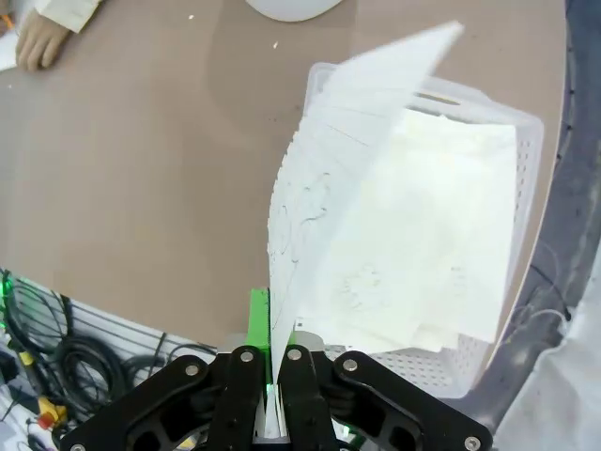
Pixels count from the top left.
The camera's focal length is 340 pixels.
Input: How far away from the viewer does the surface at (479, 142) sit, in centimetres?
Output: 28.3 centimetres.
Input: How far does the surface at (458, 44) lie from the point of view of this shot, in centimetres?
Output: 29.7 centimetres.
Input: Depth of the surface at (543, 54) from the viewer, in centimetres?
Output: 28.5 centimetres.
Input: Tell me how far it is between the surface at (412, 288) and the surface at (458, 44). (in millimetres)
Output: 264 millimetres.
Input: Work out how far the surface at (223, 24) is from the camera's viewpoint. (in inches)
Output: 12.4 inches.
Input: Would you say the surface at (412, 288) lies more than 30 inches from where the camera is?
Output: No.
